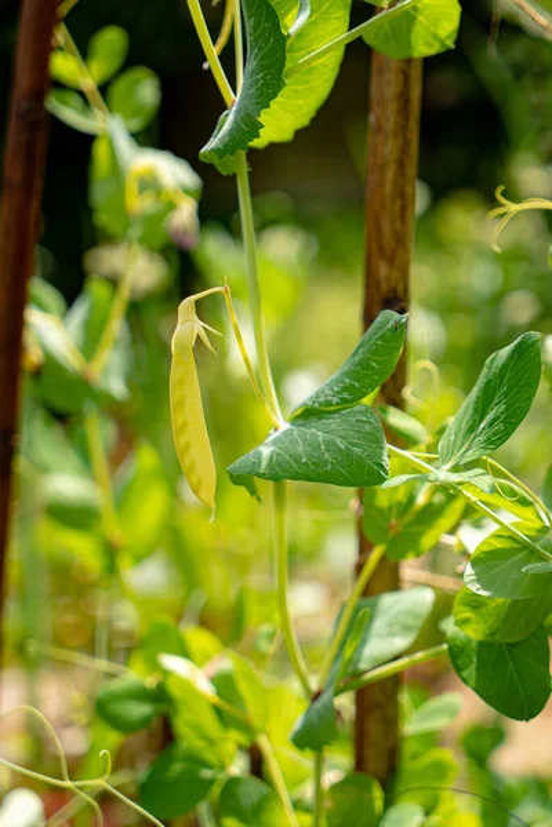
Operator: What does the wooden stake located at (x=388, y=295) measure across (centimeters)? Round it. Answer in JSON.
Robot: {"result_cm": 2}
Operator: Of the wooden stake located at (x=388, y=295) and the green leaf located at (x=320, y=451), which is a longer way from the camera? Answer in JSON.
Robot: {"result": "wooden stake"}
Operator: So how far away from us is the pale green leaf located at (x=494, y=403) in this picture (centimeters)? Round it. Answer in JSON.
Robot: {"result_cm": 47}
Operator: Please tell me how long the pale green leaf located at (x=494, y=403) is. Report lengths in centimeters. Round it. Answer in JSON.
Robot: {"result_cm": 5}
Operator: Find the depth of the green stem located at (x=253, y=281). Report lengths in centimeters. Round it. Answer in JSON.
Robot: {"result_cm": 51}
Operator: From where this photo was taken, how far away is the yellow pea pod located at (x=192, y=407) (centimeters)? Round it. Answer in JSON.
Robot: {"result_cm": 47}
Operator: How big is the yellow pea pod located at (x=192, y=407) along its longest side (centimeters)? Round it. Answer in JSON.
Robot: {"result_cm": 7}
